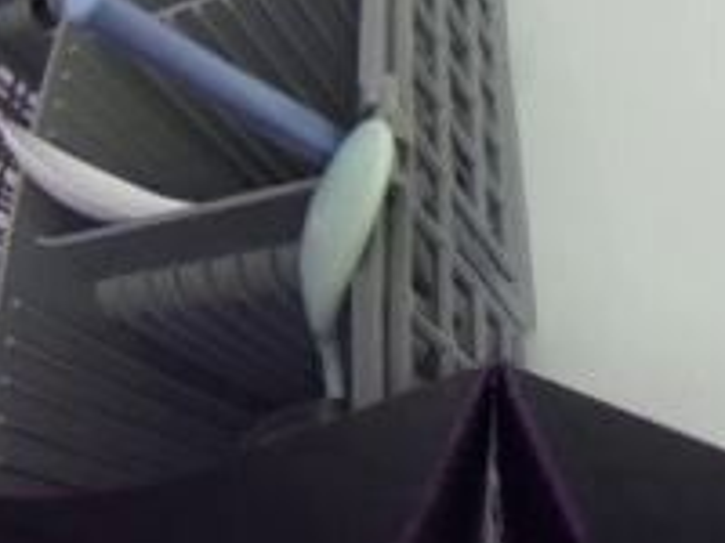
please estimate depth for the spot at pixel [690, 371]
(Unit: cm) 19.8 centimeters.
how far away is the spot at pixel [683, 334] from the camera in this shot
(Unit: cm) 20.3 centimeters.
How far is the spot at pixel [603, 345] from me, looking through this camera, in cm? 21.1 centimeters.
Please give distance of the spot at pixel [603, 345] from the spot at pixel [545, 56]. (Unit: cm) 10.0 centimeters.
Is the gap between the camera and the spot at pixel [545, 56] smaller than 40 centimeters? Yes.
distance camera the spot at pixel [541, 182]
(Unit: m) 0.237 meters.
